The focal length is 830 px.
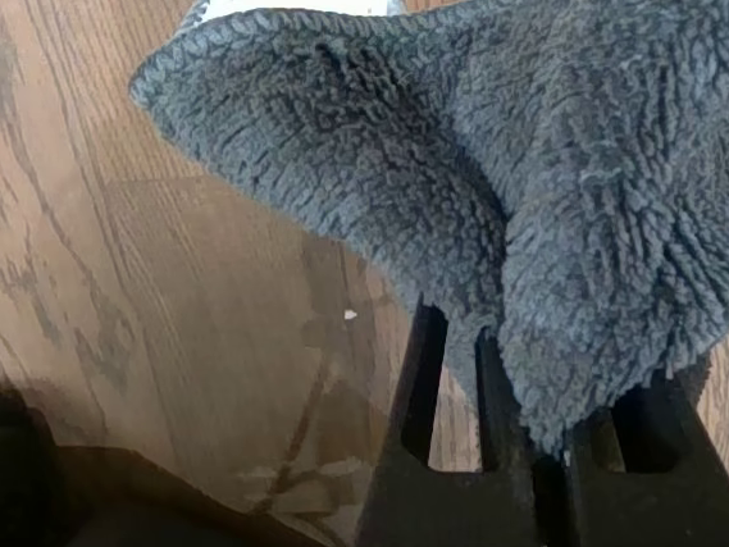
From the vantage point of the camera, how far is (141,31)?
449 mm

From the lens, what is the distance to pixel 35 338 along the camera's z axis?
1.783 feet

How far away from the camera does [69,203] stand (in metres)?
0.50

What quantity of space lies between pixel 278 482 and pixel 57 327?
17.4 centimetres

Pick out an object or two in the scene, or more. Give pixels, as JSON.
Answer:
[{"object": "grey cloth", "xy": [577, 126]}]

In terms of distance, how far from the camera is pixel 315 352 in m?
0.53

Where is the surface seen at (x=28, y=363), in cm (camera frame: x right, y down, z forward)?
(-21.1, 5.6, 55.2)

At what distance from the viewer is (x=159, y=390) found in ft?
1.80

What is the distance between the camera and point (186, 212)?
0.49 meters

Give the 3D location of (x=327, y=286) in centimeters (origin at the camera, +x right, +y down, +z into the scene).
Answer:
(-2.1, 0.7, 50.3)

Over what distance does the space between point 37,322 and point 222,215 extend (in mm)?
144

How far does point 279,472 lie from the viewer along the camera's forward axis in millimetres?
568

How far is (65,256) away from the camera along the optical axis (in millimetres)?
515

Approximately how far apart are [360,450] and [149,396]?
141 mm
